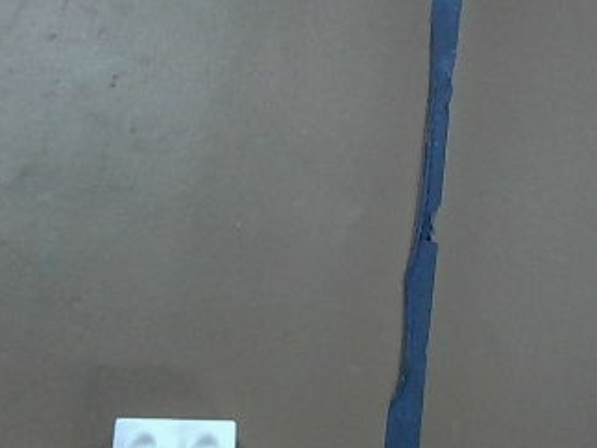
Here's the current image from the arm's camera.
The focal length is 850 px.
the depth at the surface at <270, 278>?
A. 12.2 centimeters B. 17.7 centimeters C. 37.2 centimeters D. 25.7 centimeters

D. 25.7 centimeters

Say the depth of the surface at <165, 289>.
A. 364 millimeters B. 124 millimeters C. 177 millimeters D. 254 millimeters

D. 254 millimeters

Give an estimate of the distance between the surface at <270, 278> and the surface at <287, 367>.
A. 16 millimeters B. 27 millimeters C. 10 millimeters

B. 27 millimeters

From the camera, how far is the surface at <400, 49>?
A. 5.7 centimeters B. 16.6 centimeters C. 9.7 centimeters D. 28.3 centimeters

D. 28.3 centimeters

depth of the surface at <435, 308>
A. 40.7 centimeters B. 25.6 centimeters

B. 25.6 centimeters

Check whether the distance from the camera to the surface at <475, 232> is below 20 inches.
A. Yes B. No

A. Yes

